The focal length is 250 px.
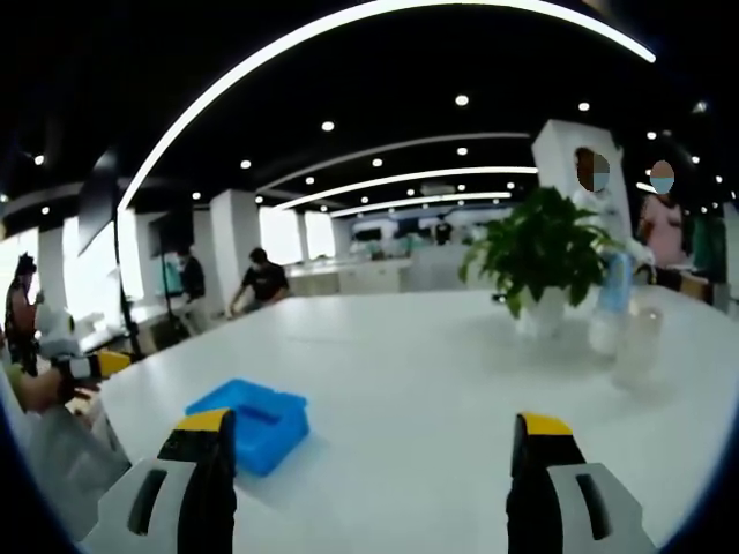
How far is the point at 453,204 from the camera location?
432.3 cm

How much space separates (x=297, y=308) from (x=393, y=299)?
0.444m

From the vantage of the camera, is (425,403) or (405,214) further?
(405,214)

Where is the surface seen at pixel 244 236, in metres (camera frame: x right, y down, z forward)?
(-2.008, -0.945, 3.399)

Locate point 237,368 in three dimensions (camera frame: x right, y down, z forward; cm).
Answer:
(-32.5, 17.6, 51.0)

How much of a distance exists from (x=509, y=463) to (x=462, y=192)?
4922 mm

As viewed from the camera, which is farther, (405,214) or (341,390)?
(405,214)

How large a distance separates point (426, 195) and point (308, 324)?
4.206 metres

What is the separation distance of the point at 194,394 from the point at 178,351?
1.259 feet

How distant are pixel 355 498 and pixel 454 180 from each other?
195.84 inches

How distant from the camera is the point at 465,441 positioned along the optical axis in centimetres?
24.7

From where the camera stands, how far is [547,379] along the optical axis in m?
0.321

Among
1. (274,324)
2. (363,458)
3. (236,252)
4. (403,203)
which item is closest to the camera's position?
(363,458)

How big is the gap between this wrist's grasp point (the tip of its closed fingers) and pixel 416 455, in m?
0.178

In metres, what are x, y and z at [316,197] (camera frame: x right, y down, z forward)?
(-1.093, -1.954, 4.514)

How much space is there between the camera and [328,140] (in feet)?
9.042

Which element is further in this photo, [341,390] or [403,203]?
[403,203]

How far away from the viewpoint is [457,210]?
4.415 meters

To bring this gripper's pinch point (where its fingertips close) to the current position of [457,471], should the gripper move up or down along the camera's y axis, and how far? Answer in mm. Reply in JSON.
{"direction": "down", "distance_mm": 129}

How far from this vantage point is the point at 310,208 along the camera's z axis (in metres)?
4.698

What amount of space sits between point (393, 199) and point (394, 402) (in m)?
4.554

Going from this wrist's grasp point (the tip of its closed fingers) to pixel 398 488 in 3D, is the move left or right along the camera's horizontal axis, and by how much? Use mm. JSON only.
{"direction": "right", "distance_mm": 24}

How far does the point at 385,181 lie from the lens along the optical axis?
4.284 metres

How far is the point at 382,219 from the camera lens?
457.2 cm

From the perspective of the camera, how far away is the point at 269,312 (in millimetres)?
1095

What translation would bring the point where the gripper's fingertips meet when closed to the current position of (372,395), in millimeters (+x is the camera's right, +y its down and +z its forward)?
(-3, 104, 259)

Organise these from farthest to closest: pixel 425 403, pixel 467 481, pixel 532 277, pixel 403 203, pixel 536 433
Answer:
pixel 403 203
pixel 532 277
pixel 425 403
pixel 467 481
pixel 536 433
